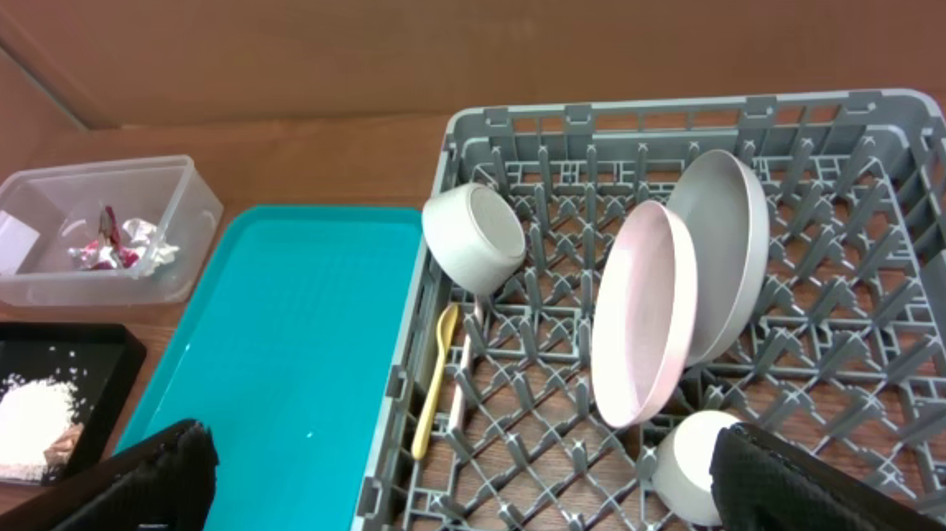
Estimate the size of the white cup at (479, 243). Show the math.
Physical size ≈ 10.4 cm
Opposite edges: (446, 192), (504, 280)
Size in pixels = sqrt((504 - 446)^2 + (280 - 192)^2) = 105 px
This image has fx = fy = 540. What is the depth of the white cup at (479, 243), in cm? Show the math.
Depth = focal length * physical size / size in pixels = 540 * 10.4 / 105 = 53.5 cm
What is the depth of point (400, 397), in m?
0.472
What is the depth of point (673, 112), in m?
0.588
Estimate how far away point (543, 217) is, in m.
0.608
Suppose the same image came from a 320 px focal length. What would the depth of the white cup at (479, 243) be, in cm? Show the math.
Depth = focal length * physical size / size in pixels = 320 * 10.4 / 105 = 31.7 cm
